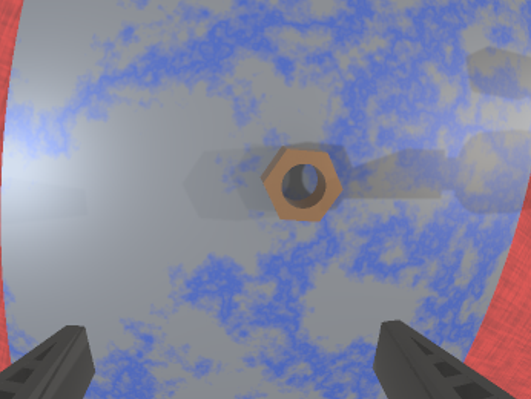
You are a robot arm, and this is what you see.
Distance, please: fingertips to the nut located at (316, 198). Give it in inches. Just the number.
5.4
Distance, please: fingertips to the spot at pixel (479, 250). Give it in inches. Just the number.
9.1
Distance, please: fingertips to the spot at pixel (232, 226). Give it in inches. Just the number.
5.6
